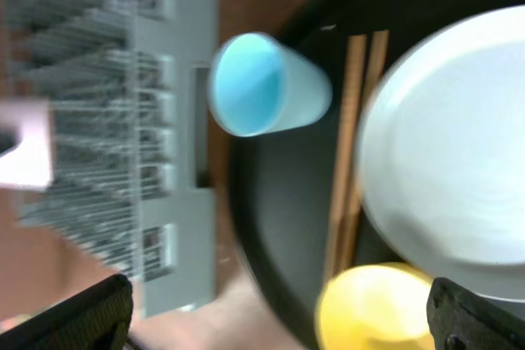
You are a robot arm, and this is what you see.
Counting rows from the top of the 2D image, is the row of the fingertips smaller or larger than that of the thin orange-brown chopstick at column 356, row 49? Larger
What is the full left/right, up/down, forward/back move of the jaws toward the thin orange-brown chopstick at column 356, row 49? Right 6.5 cm, up 5.7 cm, forward 22.1 cm
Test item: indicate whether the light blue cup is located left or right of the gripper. Left
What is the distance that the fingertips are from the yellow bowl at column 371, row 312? 22.8 cm
